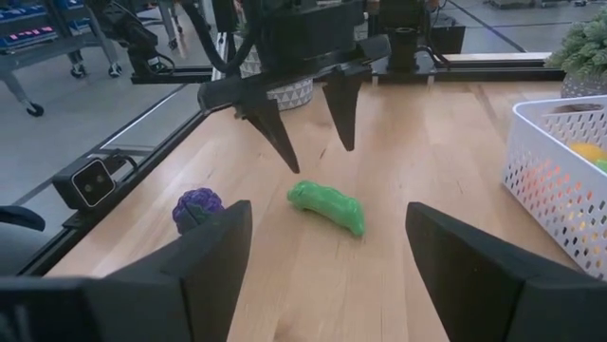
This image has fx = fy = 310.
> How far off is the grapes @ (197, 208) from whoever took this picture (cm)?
28.4 centimeters
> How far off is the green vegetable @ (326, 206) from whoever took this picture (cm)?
30.6 centimeters
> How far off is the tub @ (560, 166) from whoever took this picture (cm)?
25.0 centimeters
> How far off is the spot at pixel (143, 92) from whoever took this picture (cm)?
326.3 centimeters
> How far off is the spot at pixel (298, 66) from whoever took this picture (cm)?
25.8 centimeters
